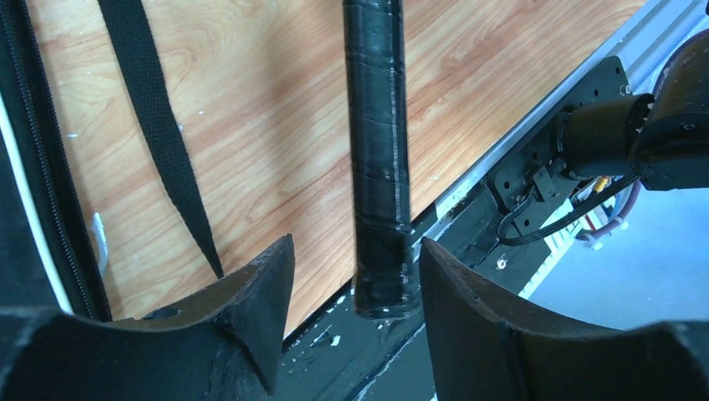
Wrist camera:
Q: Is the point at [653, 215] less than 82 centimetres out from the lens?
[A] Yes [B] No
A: [A] Yes
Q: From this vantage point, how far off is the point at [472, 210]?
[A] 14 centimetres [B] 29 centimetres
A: [B] 29 centimetres
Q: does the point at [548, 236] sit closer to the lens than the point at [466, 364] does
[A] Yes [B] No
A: [B] No
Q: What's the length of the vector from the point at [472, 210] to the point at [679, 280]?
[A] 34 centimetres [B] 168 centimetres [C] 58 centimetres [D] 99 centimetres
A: [A] 34 centimetres
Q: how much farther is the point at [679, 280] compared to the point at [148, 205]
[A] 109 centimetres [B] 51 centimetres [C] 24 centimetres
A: [C] 24 centimetres
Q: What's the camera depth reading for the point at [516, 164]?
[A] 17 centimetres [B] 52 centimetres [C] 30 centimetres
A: [C] 30 centimetres
